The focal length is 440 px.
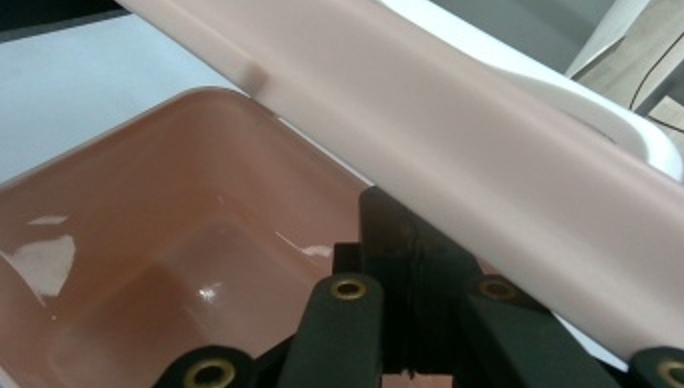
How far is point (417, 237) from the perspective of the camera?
0.281 ft

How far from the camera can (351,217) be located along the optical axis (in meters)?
0.256

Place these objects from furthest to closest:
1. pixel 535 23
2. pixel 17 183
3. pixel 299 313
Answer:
1. pixel 535 23
2. pixel 299 313
3. pixel 17 183

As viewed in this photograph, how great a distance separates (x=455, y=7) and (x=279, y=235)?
1.716 metres

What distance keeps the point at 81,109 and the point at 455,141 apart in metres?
0.399

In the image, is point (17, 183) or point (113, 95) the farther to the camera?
point (113, 95)

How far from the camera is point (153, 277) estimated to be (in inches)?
11.98

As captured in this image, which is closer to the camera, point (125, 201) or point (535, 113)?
point (535, 113)

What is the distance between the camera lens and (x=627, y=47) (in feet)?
7.053

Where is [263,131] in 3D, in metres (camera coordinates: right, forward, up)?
(-0.045, 0.253, 0.036)

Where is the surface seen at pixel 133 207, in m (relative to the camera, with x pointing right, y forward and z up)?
(-0.122, 0.258, -0.008)

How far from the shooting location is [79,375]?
0.858 ft

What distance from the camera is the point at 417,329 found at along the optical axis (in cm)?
7.7

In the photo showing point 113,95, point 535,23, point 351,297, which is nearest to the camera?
point 351,297

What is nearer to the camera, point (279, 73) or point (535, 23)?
point (279, 73)

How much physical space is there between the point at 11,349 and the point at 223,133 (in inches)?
6.24

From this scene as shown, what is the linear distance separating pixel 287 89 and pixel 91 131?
0.353 meters

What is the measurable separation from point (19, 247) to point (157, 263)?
110mm

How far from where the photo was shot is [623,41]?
2175 mm

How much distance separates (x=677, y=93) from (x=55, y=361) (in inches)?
69.47

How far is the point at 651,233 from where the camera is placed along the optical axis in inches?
2.53

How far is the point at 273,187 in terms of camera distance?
0.285 meters

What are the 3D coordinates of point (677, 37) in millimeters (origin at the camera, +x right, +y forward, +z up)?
(1887, 2353, 885)
